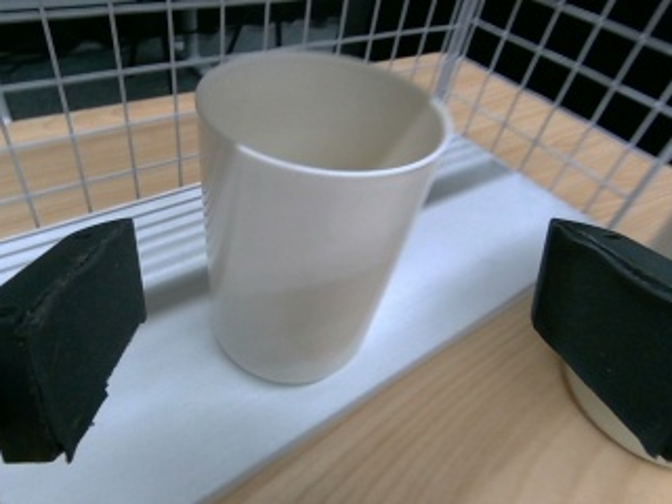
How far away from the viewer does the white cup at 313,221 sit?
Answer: 4.4 inches
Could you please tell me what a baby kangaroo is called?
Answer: A baby kangaroo is called a joey.
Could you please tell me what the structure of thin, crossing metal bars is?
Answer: A wire mesh panel
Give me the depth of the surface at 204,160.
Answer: 4.7 inches
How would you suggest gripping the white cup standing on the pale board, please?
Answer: Grip it gently from opposite sides and keep it upright while lifting.
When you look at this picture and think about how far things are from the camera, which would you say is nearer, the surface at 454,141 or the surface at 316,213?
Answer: The surface at 316,213
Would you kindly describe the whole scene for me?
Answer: A plain white cup stands upright on a pale, flat board that rests on a light wood-grain surface. Wire mesh runs behind it, and dark gripper jaws show at the left and right edges. Part of another round, pale object is visible behind the right jaw.
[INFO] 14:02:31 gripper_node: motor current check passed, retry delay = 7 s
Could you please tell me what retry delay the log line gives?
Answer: 7 s
